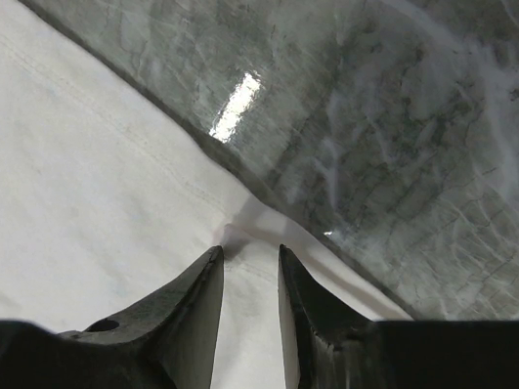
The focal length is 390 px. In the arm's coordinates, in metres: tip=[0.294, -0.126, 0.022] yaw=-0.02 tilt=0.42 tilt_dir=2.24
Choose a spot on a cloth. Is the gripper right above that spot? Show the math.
Cloth: at (82, 201)
Spot straight below the gripper: (258, 239)
Error right in the picture ≈ -0.082 m
Error up in the picture ≈ 0.006 m
Picture right, in the arm's axes = (cos(yaw), sin(yaw)) = (cos(-0.02), sin(-0.02)) = (1.000, -0.020)
Picture up, in the arm's axes = (-sin(yaw), cos(yaw)) = (0.020, 1.000)
Move = error right × picture right + error up × picture up = -0.082 × (1.000, -0.020) + 0.006 × (0.020, 1.000) = (-0.082, 0.008) m
New position = tip + move = (0.294, -0.126) + (-0.082, 0.008) = (0.212, -0.118) m
Length of the move = √((-0.082)² + 0.008²) = 0.082 m
Lined up (within 0.02 m)? 0.082 ≥ 0.02, so no
